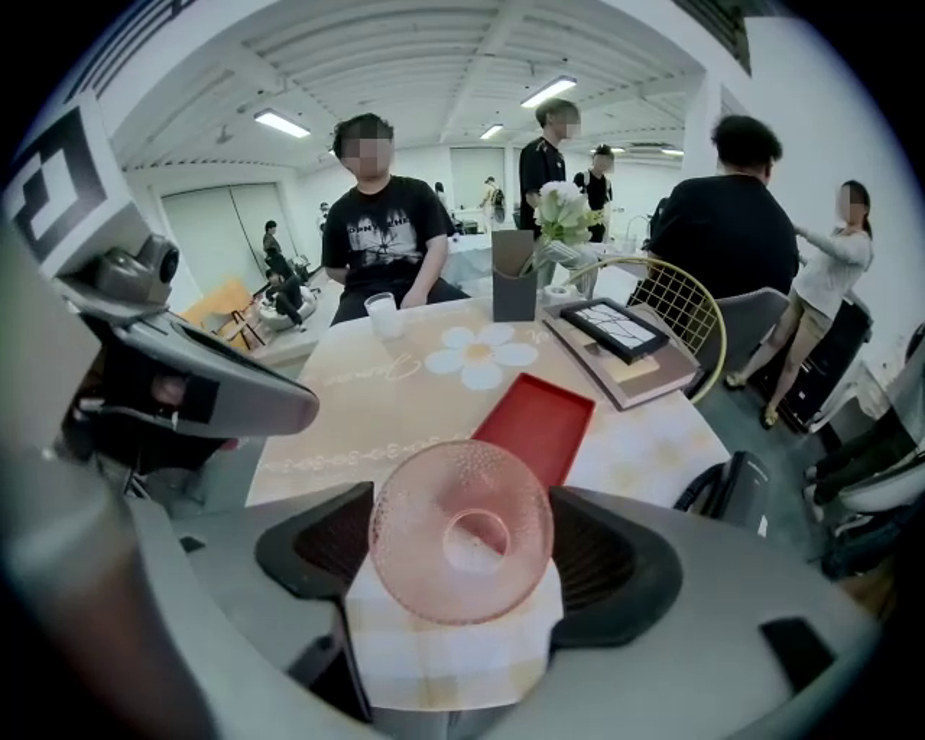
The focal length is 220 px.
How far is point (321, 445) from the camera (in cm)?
24.5
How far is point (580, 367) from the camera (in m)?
0.304
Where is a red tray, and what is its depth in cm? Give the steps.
Pixel: (534, 424)
Endpoints: (502, 398), (577, 449)
Span in the image = sqrt((577 - 502)**2 + (449 - 398)**2) = 91 px
Physical span ~ 10.6 cm
Distance = focal length * physical span / span in the image = 220 * 10.6 / 91 = 25.6 cm
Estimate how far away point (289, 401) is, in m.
0.093
